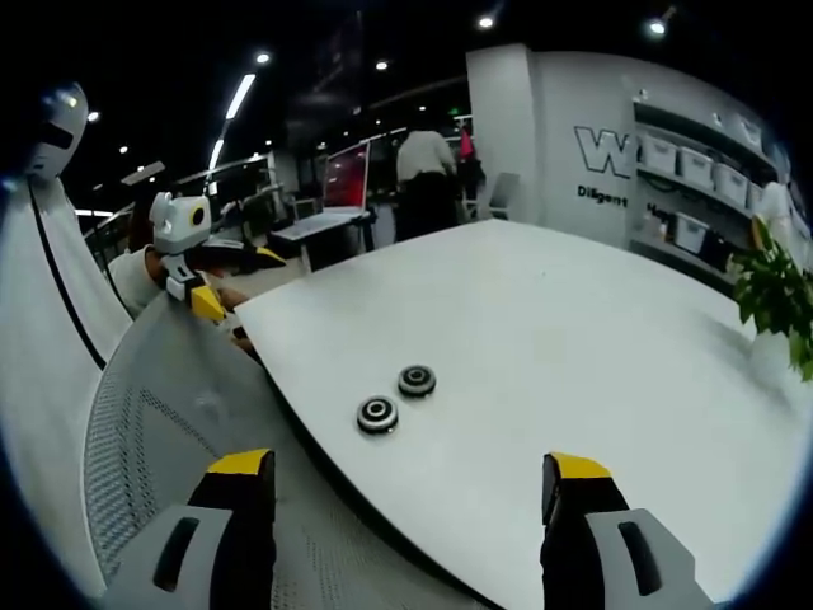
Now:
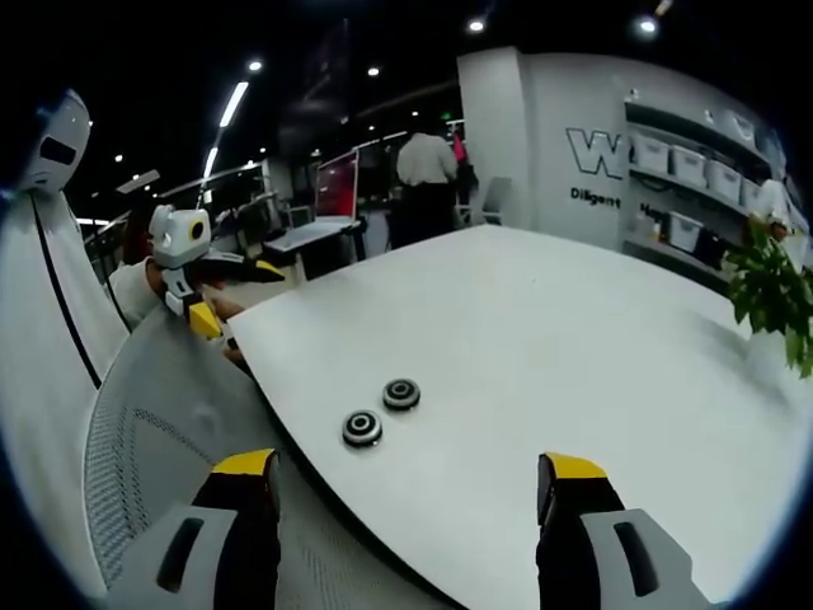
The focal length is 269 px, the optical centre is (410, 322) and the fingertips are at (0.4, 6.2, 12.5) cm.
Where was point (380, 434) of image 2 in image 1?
[396, 420]
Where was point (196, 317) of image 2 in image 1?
[198, 299]
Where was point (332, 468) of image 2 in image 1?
[345, 454]
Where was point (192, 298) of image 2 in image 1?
[194, 281]
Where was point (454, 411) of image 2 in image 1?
[469, 399]
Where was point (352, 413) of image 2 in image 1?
[367, 399]
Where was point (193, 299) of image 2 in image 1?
[195, 282]
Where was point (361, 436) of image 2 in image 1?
[376, 422]
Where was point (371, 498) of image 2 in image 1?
[387, 486]
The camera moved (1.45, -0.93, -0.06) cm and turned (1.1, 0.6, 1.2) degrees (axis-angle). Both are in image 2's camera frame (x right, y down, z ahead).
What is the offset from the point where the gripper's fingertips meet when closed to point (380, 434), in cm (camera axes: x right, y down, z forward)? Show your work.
In image 1: (396, 420)
Lens distortion: small
Corrected for the turn = (396, 420) rotated by (-1.1, -0.6, -1.2) degrees = (395, 426)
Shift in x = 395 - 380 = 15 px
Pixels from centre = 395 - 410 = -15 px
Depth = (focal length × move right - pixels from centre × move ahead) / shift = (269 × 1.45 - (-15) × (-0.06)) / 15 = (390.05 - 0.9) / 15 = 389.15 / 15 = 25.9 cm
Right of the camera ≈ -3.1 cm
Down from the camera ≈ 11.5 cm
Offset = (right, down, depth) - fingertips = (-3.1, 11.5, 25.9) - (0.4, 6.2, 12.5) = (-3.5, 5.3, 13.4) cm
Between the fingers? no
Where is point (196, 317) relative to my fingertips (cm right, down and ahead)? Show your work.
In image 1: (198, 299)
Lens distortion: too large to triangulate
Estimated depth ≈ 20.8 cm
Right of the camera ≈ -21.6 cm
Down from the camera ≈ -0.6 cm
Offset = (right, down, depth) - fingertips = (-21.6, -0.6, 20.8) - (0.4, 6.2, 12.5) = (-22.0, -6.8, 8.3) cm
Between the fingers? no
